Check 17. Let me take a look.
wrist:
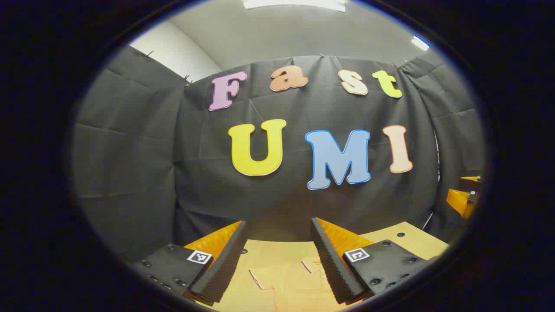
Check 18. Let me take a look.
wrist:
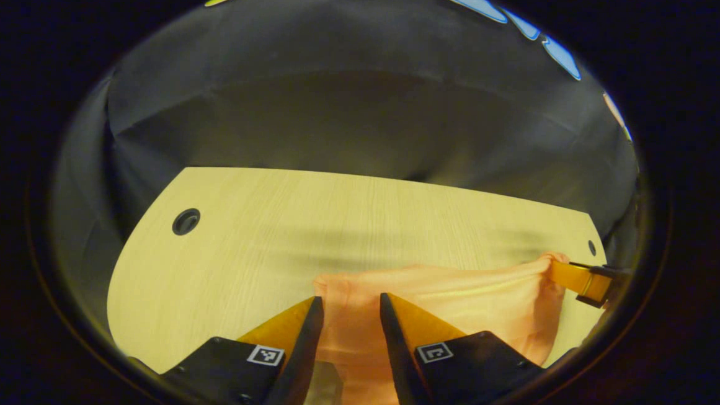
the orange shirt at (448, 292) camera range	175 mm
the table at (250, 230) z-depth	243 mm
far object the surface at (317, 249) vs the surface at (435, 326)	the surface at (317, 249)
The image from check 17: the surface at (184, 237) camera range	767 mm
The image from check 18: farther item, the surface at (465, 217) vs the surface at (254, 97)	the surface at (465, 217)
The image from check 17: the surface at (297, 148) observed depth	796 mm
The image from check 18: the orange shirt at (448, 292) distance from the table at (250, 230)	263 mm
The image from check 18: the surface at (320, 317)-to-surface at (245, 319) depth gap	44 mm
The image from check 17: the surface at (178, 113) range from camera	1074 mm
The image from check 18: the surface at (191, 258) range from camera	197 mm
